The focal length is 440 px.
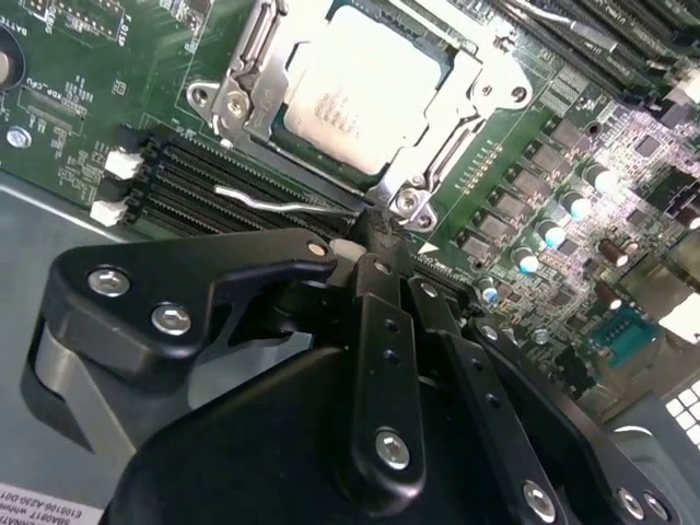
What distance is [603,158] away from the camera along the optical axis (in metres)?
0.160

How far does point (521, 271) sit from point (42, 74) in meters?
0.189

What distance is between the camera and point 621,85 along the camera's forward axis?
0.144 meters

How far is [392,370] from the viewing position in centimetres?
7.8

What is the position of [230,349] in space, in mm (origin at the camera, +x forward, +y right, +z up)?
(98, -27, -20)

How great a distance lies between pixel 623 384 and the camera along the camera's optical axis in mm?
190

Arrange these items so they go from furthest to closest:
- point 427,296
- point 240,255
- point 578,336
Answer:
point 578,336 → point 427,296 → point 240,255

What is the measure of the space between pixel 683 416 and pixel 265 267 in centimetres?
17.4

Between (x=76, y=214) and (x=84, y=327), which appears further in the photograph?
(x=76, y=214)

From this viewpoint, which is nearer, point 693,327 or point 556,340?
point 693,327

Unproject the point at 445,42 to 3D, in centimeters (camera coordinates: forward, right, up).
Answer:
(13.7, 3.1, 7.0)

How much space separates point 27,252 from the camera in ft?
0.470

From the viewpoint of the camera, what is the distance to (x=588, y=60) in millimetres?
141

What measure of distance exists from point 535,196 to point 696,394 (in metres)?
0.099

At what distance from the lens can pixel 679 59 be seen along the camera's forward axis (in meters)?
0.134

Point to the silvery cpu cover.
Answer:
(458,97)

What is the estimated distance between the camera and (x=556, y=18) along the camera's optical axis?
0.443ft

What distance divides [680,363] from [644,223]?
59mm

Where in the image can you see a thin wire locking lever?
(269,206)
